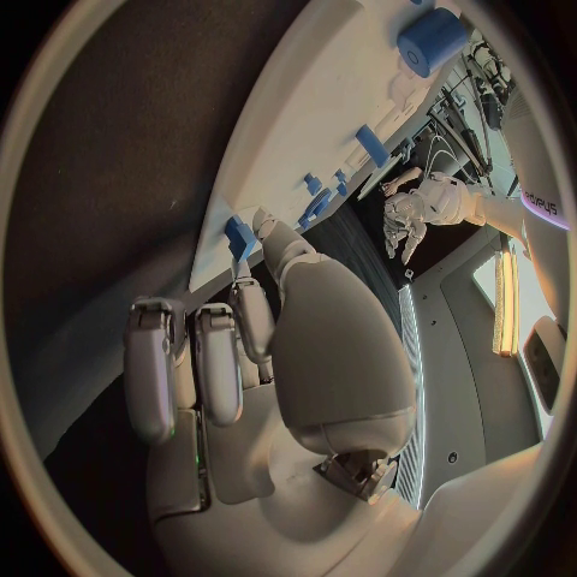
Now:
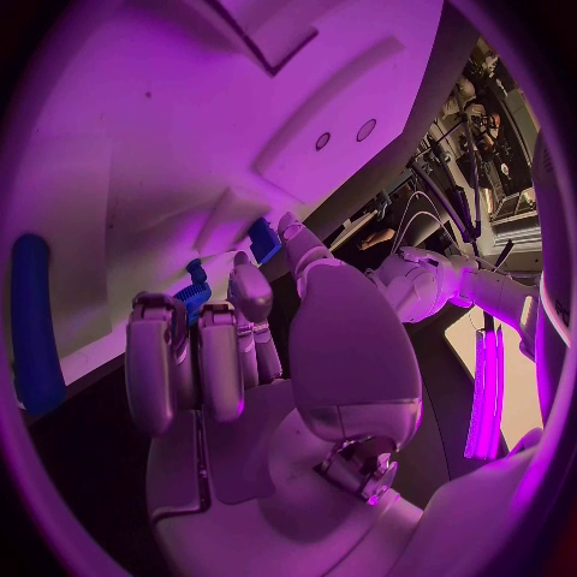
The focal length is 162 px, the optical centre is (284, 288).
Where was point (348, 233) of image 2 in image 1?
[376, 178]
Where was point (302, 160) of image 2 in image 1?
[388, 126]
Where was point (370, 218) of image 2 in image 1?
[396, 161]
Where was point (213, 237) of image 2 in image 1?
[357, 155]
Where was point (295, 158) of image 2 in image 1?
[387, 126]
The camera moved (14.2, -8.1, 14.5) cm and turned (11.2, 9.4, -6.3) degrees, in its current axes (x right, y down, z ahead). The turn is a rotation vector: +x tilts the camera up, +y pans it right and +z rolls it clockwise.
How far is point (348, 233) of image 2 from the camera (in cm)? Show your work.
In image 1: (376, 178)
Lens distortion: too large to triangulate
Depth by eye ≈ 147.5 cm
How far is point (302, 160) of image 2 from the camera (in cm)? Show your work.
In image 1: (388, 126)
Lens distortion: too large to triangulate
Depth by eye ≈ 9.6 cm
